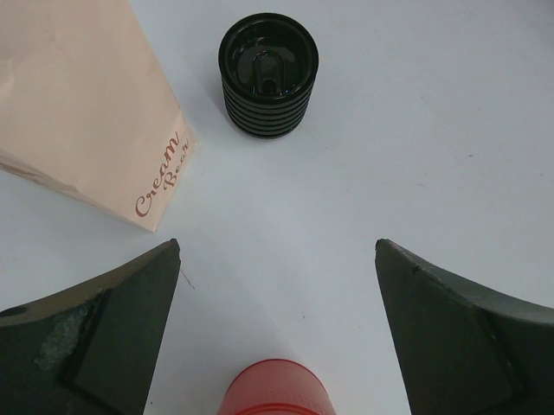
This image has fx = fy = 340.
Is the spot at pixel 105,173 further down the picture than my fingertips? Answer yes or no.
no

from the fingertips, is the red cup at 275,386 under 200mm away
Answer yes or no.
yes

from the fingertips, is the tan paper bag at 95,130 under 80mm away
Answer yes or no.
no

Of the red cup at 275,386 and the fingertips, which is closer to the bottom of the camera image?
the red cup at 275,386

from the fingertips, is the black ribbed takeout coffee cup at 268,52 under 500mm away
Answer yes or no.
yes

